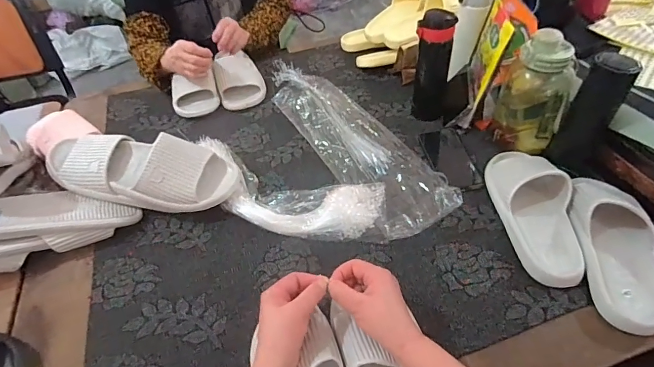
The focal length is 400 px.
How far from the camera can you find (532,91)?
0.695 metres

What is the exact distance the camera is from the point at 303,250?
0.642 metres

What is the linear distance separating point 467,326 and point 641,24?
2.503 feet

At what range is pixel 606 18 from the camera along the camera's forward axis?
0.878 metres

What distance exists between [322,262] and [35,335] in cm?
42.1

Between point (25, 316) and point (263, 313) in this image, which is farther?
point (25, 316)

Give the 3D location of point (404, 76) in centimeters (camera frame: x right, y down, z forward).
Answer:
(18.3, -25.4, 95.1)

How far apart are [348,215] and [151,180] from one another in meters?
0.323

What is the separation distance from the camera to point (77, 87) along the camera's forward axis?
2.398 metres

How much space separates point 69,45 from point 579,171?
9.037 ft

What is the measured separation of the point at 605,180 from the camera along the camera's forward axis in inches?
27.29

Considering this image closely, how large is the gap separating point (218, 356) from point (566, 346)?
1.473 feet

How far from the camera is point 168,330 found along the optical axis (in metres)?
0.561

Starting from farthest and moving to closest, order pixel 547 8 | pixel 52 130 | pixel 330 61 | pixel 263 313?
pixel 330 61
pixel 547 8
pixel 52 130
pixel 263 313

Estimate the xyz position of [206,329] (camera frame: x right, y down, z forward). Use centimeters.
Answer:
(-16.8, 20.3, 55.6)

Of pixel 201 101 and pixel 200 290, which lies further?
pixel 201 101

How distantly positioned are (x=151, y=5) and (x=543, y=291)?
1.168 m

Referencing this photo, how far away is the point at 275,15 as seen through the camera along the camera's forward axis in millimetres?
1114

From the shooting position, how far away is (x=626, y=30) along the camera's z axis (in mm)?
822

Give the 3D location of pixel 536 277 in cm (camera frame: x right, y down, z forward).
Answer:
(30.0, 13.5, 57.7)

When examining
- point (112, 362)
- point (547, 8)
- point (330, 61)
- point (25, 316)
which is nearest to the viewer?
point (112, 362)

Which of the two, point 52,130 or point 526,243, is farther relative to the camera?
point 52,130

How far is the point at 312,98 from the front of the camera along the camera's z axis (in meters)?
0.907
